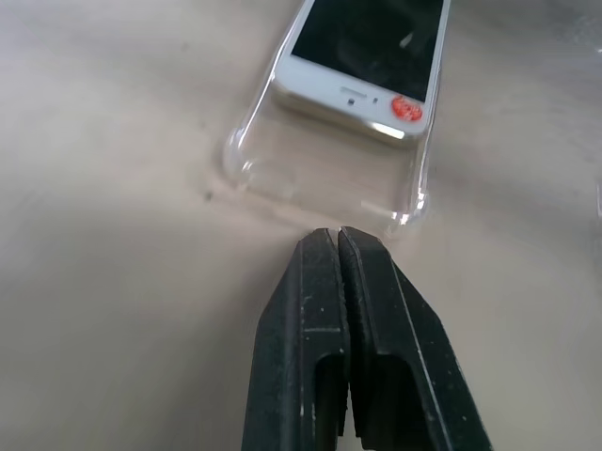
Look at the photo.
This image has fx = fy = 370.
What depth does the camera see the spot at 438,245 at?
approx. 0.109 m
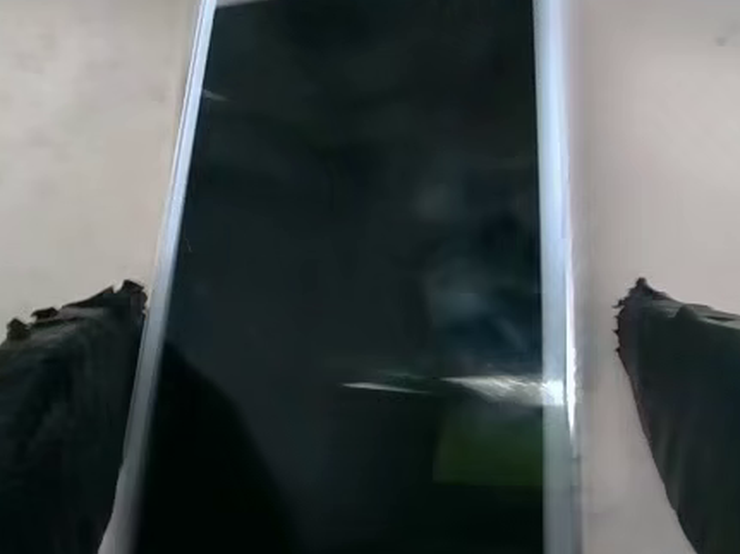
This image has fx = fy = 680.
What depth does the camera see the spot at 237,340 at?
approx. 0.090 m
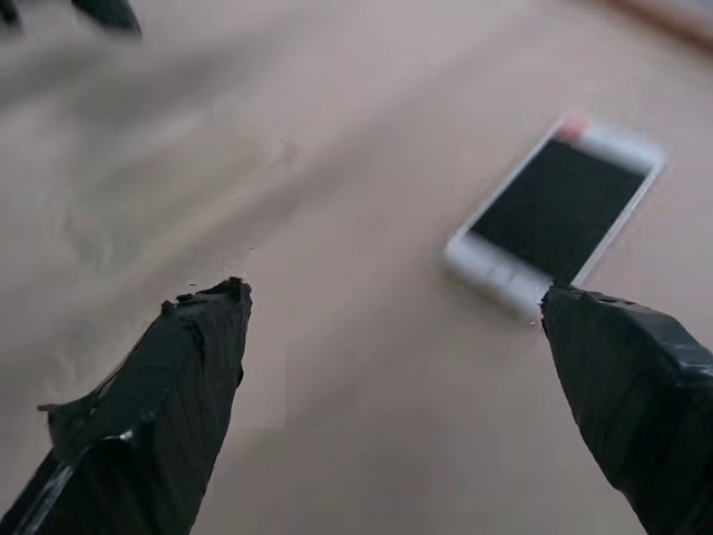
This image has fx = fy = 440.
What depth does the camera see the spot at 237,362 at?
approx. 0.092 m
